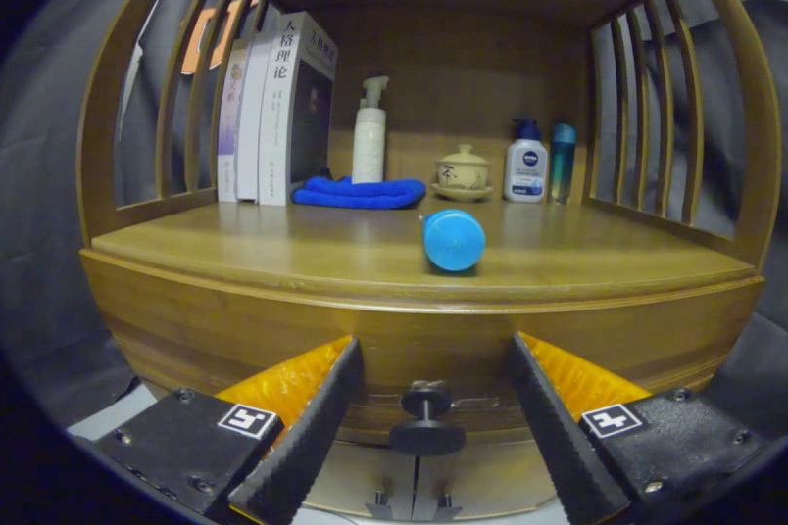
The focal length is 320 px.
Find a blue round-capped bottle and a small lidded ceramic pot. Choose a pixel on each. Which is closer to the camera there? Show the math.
Blue round-capped bottle: pixel (454, 240), depth ≈ 15.0 cm
Small lidded ceramic pot: pixel (462, 171), depth ≈ 41.2 cm
Compare the depths: 15.0 < 41.2
Answer: blue round-capped bottle
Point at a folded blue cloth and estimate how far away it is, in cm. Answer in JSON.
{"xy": [359, 193], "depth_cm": 34.3}
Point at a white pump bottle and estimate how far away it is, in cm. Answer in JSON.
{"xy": [369, 134], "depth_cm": 42.1}
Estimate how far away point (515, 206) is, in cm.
41.0
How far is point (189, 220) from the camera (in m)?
0.22
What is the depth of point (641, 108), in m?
0.31
